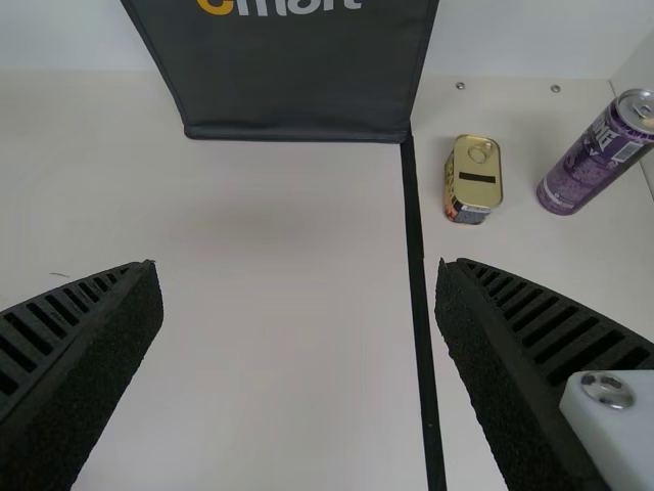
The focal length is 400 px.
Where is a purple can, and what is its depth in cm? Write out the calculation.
Pixel: (594, 162)
Opposite edges: (582, 133), (622, 173)
Apparent size = √((622 - 582)² + (173 - 133)²) = 57 px
Physical size ≈ 5.6 cm
Depth = focal length × physical size / apparent size = 400 × 5.6 / 57 = 39.3 cm
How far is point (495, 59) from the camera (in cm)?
56.9
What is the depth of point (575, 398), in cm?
6.1
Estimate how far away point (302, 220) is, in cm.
48.7
